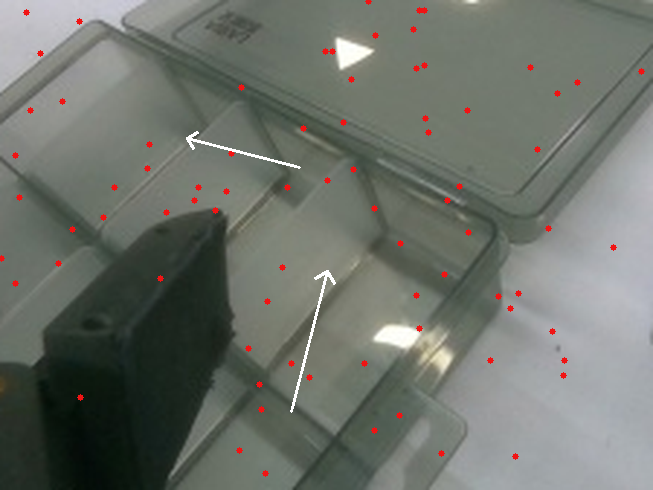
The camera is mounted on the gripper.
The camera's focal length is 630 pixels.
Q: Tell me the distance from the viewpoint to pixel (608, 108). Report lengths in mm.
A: 212mm
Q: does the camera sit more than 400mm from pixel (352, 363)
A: no
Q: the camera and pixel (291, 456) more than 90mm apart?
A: yes
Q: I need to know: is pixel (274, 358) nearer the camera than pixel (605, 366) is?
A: no
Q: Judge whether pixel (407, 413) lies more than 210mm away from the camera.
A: no
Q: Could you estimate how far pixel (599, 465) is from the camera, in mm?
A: 158mm
